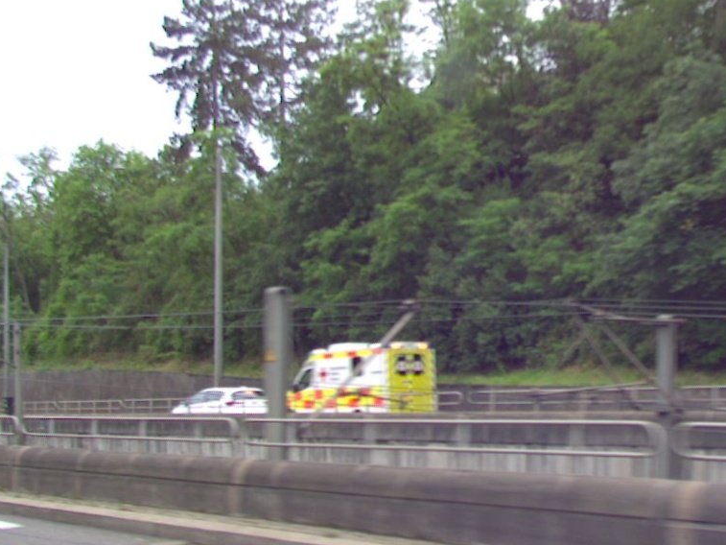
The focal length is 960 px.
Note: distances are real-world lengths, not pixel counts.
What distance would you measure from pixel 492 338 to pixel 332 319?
360 inches

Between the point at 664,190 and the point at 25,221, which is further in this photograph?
the point at 25,221

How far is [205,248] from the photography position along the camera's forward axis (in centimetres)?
5023

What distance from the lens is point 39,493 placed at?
13.1 m

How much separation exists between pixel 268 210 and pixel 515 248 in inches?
716

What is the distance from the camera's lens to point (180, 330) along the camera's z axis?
4934 centimetres

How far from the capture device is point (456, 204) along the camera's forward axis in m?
36.7

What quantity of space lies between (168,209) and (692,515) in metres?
49.1

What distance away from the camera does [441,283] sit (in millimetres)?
33396

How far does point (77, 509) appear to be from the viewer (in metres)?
11.5

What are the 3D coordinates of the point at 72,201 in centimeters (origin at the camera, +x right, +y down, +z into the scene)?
(-1783, -406, 6467)

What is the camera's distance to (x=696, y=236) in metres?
25.1

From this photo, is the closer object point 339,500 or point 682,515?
point 682,515

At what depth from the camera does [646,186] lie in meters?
27.8

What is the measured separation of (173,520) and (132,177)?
194 feet

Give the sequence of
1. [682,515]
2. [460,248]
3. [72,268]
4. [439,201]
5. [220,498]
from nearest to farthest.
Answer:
[682,515], [220,498], [439,201], [460,248], [72,268]

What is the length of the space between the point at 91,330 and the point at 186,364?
11.8 metres

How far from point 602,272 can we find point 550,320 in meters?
3.41

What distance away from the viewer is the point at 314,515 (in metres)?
9.12

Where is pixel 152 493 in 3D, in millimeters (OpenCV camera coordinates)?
(-2374, 2470, 11247)

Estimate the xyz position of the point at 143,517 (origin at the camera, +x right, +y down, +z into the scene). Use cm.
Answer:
(-228, 252, 1037)

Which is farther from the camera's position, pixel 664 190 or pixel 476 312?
pixel 476 312

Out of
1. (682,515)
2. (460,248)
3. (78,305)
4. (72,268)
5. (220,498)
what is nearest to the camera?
(682,515)
